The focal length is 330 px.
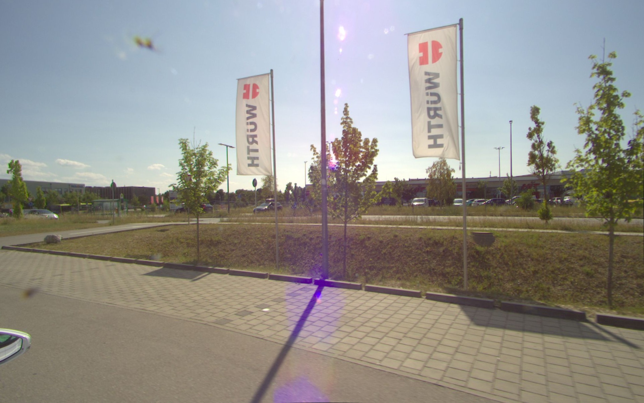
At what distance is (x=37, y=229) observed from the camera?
18.5 metres

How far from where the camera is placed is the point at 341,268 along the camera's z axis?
12.7 m

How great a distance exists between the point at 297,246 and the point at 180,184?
5.45m

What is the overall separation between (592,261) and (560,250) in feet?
2.73

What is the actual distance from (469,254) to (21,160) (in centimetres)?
4120

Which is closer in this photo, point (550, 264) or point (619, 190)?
point (619, 190)

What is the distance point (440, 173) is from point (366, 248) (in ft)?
88.5

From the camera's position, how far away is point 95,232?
16925mm

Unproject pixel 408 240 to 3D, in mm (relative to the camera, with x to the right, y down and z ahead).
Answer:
(3344, 1231, 12790)

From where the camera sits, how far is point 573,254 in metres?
10.2

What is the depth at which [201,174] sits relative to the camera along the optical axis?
1286 cm

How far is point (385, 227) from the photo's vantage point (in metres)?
15.0

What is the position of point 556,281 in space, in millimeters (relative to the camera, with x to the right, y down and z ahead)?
(6784, 2045, 9545)

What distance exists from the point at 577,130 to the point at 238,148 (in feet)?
35.7

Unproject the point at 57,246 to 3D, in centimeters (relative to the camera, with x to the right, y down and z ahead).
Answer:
(-1019, 143, 1265)

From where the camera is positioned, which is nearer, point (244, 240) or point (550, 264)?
point (550, 264)

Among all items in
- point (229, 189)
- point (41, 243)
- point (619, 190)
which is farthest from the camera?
point (229, 189)

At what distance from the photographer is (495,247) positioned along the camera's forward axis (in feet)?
37.1

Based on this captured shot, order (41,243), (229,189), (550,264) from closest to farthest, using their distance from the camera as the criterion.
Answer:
1. (550,264)
2. (41,243)
3. (229,189)

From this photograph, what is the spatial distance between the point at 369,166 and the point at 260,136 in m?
5.23

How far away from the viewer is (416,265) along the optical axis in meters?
11.6

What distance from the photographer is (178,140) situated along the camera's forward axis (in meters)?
13.5

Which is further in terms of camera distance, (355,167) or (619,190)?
(355,167)
